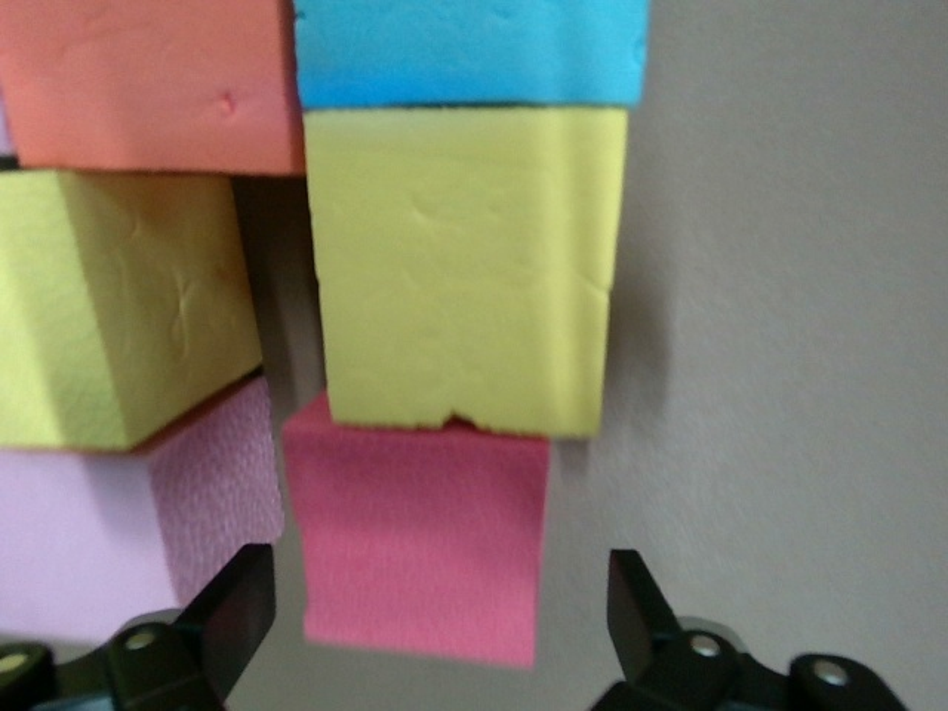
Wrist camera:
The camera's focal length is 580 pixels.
Q: which is farther from the gripper fingertips, the red block at (422, 548) or the blue block at (471, 54)?
A: the blue block
Q: Using the wrist camera's axes, express the position of the blue block at (471, 54) relative to the yellow block at (462, 265) as left/right, up/down and forward/back distances. Answer in inches.
A: right 0.1 inches; up 1.3 inches; back 0.5 inches
